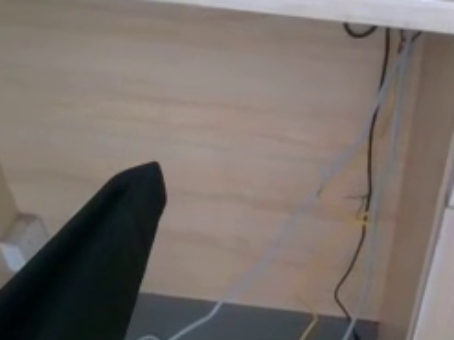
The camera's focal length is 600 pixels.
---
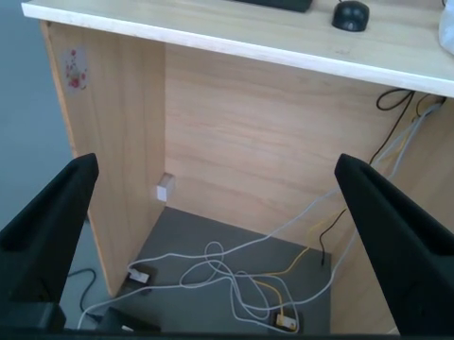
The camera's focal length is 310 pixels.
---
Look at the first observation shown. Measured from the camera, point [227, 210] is 114 centimeters away.
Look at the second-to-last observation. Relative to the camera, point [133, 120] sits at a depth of 107 centimeters.
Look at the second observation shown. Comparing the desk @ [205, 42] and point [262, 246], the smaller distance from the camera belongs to the desk @ [205, 42].
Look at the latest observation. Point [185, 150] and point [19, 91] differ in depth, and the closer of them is point [185, 150].
